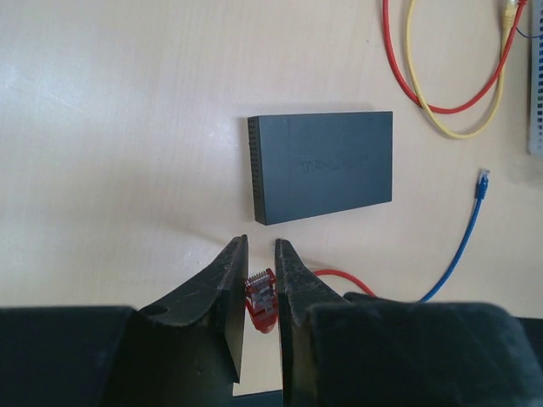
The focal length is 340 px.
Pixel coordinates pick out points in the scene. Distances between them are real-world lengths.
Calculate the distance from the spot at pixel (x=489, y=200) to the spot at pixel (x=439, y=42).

24.7 centimetres

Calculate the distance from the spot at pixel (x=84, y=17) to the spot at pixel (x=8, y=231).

16.4 centimetres

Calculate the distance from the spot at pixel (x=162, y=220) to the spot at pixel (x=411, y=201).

30.3 centimetres

